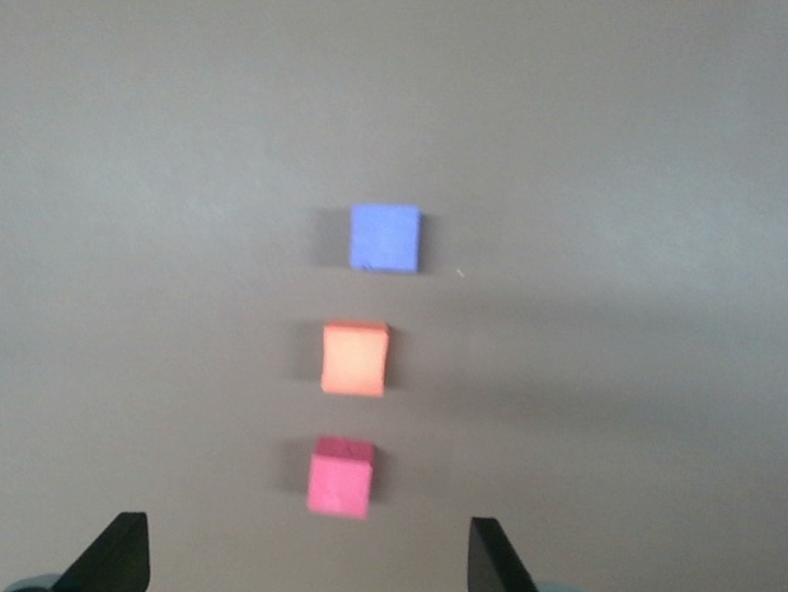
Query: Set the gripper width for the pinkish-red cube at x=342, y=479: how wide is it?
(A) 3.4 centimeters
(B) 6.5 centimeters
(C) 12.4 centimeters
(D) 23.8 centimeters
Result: (B) 6.5 centimeters
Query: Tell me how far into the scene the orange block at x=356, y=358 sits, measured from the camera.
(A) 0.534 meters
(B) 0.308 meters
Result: (A) 0.534 meters
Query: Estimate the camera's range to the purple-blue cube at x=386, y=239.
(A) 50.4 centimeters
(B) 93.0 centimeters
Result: (A) 50.4 centimeters
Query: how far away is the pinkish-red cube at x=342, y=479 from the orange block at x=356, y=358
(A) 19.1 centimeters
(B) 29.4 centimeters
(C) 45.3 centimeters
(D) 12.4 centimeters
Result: (D) 12.4 centimeters
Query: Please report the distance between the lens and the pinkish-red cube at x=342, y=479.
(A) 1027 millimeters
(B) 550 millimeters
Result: (B) 550 millimeters
